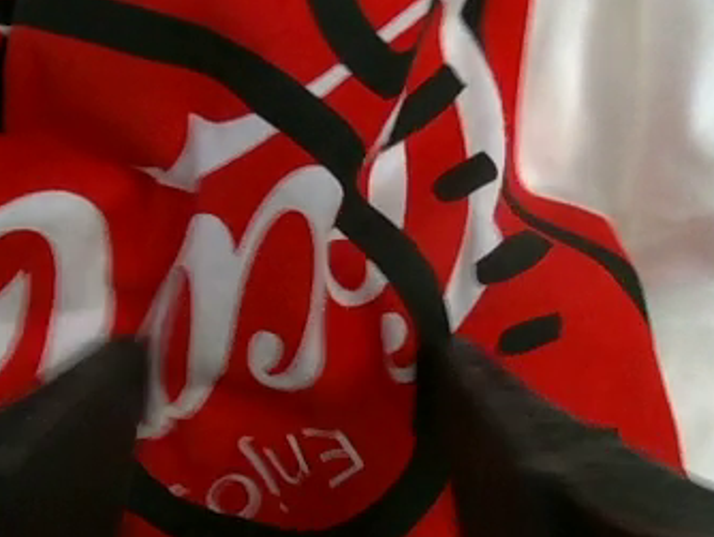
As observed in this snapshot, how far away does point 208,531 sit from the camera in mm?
135

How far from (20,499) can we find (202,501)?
4.8 centimetres

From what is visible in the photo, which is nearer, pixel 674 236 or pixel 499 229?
pixel 499 229

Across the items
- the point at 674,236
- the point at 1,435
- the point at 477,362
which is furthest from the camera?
the point at 674,236

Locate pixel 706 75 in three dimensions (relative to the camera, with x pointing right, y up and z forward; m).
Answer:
(0.071, 0.039, 0.172)

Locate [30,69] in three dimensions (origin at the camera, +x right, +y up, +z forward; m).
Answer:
(-0.052, 0.032, 0.131)

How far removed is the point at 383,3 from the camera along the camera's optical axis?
132 millimetres

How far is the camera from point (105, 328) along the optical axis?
131mm

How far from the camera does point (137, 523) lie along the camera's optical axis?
5.30 inches

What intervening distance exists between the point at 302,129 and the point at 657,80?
87 millimetres

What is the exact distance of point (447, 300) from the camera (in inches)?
5.30

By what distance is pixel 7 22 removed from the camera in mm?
140

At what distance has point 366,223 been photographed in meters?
0.130

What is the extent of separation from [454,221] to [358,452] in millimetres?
40

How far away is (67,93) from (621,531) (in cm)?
10.5

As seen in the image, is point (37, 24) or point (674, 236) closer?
point (37, 24)

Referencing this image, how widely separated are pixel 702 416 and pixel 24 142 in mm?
140

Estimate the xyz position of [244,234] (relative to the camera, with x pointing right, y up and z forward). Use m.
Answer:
(-0.017, 0.005, 0.127)

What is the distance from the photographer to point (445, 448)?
13.7 centimetres

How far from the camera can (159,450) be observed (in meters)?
0.133

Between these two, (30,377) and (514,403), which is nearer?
(514,403)

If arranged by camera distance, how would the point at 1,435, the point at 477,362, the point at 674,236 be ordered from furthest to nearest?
the point at 674,236
the point at 477,362
the point at 1,435

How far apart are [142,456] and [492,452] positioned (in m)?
0.060
